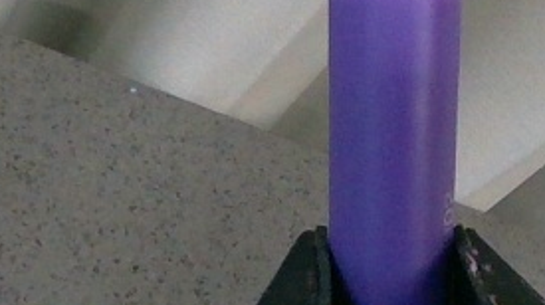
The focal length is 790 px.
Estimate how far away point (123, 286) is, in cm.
30.1
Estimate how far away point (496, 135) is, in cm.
43.6
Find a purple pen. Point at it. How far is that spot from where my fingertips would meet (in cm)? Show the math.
Where the fingertips would meet: at (372, 259), depth ≈ 10.2 cm
Purple pen: at (393, 10), depth ≈ 8.5 cm
Forward = object depth - fingertip depth = 8.5 - 10.2 = -1.7 cm
Right of the fingertips ≈ 0.1 cm
Down from the fingertips ≈ -3.0 cm
Distance = sqrt(forward^2 + right^2 + down^2) = sqrt((-1.7)^2 + 0.1^2 + (-3.0)^2) = 3.4 cm
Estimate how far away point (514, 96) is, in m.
0.419
